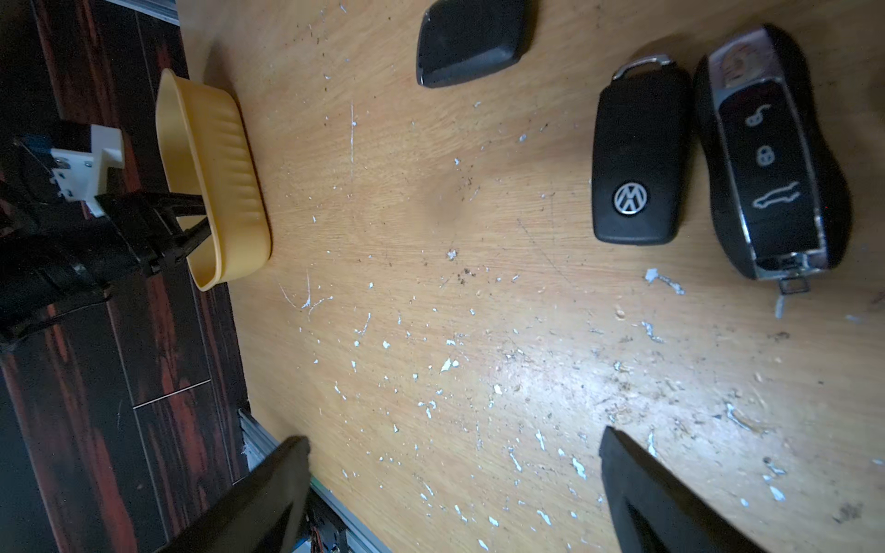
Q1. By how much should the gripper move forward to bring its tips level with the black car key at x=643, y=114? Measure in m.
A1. 0.073

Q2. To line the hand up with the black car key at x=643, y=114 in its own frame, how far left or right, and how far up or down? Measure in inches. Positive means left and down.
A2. (-3.0, -3.4)

